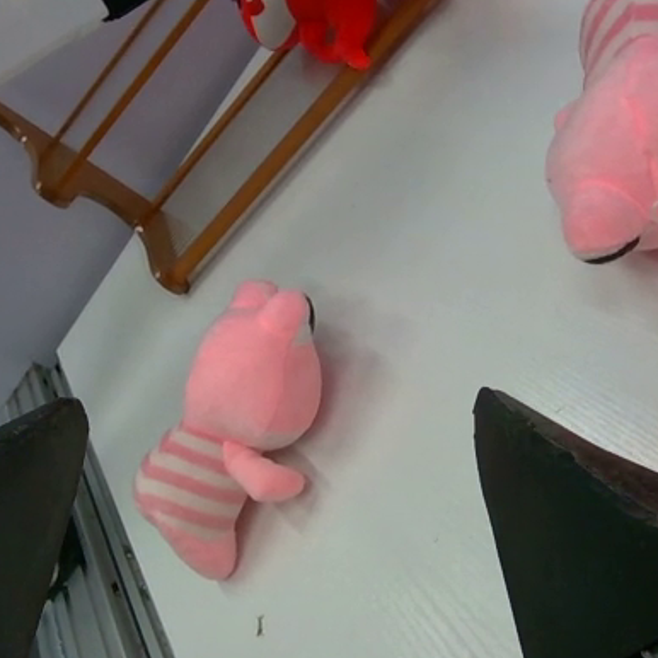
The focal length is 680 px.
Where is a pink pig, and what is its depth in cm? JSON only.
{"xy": [254, 379], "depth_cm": 42.2}
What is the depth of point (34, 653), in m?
0.573
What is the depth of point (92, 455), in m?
0.677
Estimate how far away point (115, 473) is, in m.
0.630
